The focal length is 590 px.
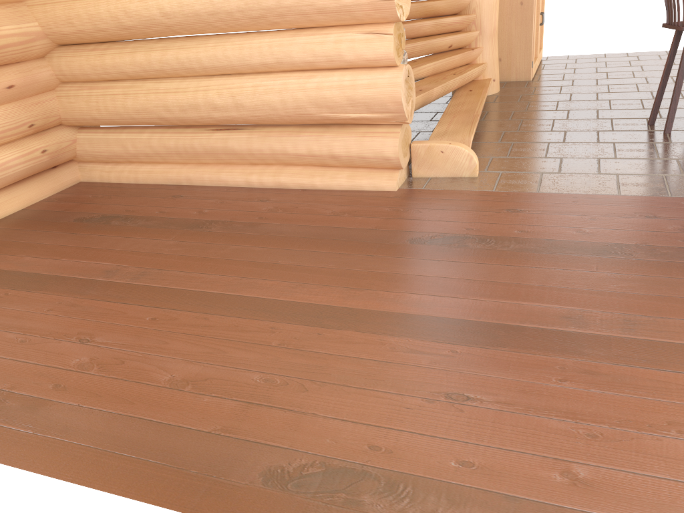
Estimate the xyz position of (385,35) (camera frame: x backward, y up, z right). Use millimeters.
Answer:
(-4027, 1505, 293)

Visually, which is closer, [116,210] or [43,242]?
[43,242]

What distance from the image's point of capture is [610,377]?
2307 millimetres

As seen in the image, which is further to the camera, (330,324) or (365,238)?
(365,238)

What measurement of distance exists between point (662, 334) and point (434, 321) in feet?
3.18

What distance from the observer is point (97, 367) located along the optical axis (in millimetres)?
2719

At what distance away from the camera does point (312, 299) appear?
309 cm

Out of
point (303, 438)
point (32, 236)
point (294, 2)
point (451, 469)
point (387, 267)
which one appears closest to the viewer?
point (451, 469)

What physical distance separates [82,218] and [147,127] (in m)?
1.08

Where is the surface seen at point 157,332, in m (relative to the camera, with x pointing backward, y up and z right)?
(-2.94, -0.38, -0.91)

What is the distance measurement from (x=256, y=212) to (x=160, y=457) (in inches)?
94.8

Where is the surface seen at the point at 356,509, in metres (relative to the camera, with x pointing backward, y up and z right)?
(-1.86, -0.79, 0.05)

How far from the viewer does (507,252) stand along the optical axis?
3.35 metres

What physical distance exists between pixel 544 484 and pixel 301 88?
3304 mm

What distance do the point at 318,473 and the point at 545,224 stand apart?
2.31m

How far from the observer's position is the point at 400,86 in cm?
407

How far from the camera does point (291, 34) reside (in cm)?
430

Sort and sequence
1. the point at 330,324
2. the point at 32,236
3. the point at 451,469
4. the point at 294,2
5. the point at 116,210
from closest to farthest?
1. the point at 451,469
2. the point at 330,324
3. the point at 294,2
4. the point at 32,236
5. the point at 116,210

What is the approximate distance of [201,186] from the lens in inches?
197

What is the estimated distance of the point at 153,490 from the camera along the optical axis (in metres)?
2.01

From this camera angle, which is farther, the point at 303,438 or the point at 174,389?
the point at 174,389

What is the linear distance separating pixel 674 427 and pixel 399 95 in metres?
2.77

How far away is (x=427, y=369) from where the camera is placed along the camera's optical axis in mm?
2466
